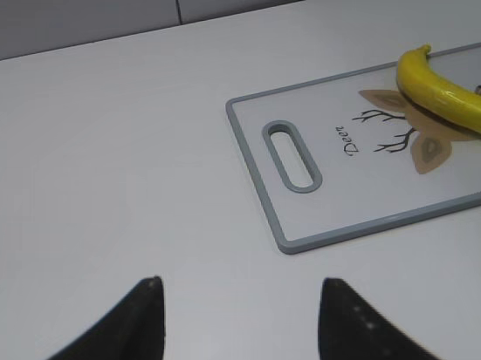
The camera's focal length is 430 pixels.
Aligning the TCP with the banana requires a shift to the right.
The gap from the gripper tips to the cutting board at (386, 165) is around 36.0cm.
Aligning the fingers with the banana, as seen in the wrist camera, takes a vertical move of 0.8cm up.
In this image, the depth of the banana is roughly 44.8cm.
